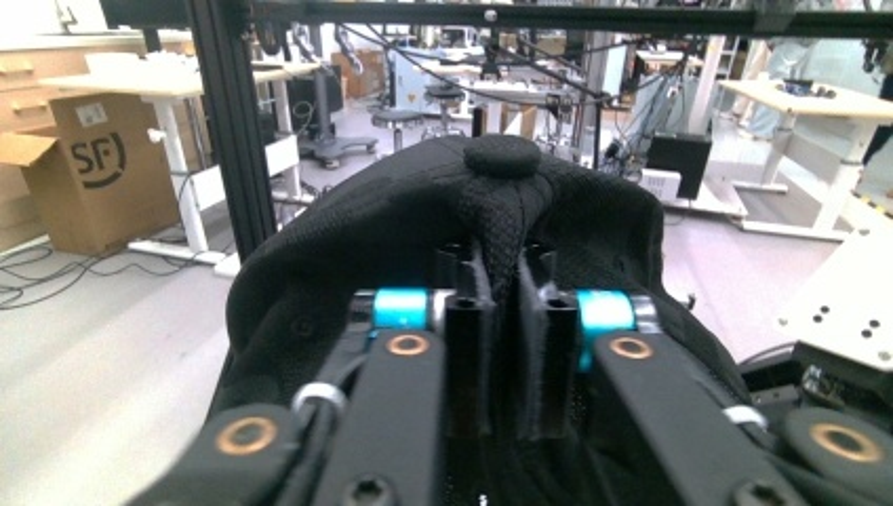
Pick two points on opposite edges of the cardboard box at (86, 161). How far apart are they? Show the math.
Actual size ≈ 61.4 cm
Endpoints: (59, 100), (125, 244)
Apparent size = √((125 - 59)² + (244 - 100)²) = 158 px
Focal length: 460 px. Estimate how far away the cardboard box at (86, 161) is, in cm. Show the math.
Depth = focal length × actual size / apparent size = 460 × 61.4 / 158 = 178.8 cm
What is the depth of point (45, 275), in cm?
180.6
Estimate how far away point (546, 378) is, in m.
0.083
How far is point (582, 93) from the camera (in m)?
1.511
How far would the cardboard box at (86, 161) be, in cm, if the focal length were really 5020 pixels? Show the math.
Depth = focal length × actual size / apparent size = 5020 × 61.4 / 158 = 1950.8 cm
